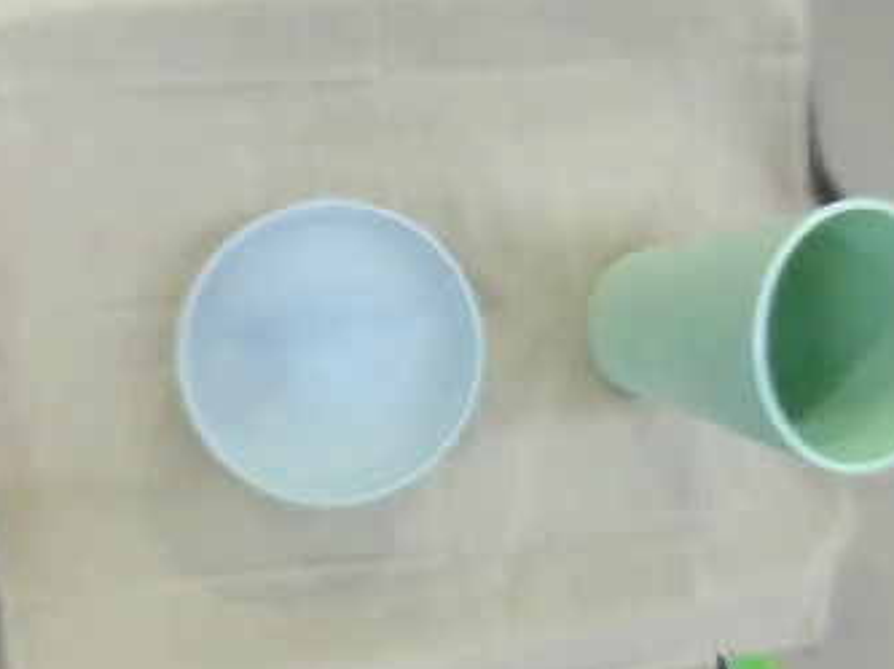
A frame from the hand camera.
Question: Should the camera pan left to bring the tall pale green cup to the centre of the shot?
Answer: No.

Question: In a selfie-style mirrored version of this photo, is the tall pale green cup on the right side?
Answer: No.

